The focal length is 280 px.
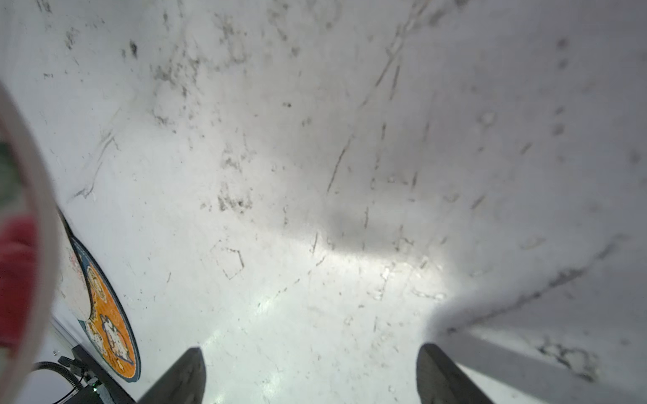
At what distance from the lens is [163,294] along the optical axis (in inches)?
8.00

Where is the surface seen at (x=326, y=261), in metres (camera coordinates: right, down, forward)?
(0.001, 0.023, 0.115)

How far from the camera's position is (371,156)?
0.303 ft

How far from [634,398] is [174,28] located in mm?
190

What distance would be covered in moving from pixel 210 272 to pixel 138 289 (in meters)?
0.11

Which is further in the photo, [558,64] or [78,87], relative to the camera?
[78,87]

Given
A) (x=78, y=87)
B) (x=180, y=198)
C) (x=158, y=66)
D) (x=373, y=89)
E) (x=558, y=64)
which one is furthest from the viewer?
(x=78, y=87)

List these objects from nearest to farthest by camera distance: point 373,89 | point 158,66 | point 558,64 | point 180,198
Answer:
point 558,64 → point 373,89 → point 158,66 → point 180,198

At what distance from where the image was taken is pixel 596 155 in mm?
66

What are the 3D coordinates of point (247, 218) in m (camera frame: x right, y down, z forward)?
(-0.036, 0.007, 0.131)

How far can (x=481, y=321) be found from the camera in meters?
0.09

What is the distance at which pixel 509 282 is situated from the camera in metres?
0.08

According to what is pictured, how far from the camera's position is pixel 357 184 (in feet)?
0.32

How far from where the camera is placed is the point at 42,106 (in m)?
0.21

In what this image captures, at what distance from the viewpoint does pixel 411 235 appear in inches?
3.70

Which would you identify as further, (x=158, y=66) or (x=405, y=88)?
(x=158, y=66)

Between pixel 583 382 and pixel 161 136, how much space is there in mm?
188

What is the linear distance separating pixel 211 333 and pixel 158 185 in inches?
3.76

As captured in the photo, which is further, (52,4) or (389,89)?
(52,4)

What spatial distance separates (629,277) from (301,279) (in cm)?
10.0

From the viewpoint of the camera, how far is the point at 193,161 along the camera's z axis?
0.14 m

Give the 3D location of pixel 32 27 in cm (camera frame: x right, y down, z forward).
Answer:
(-19.9, -11.1, 18.2)

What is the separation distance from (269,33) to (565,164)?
9.2cm
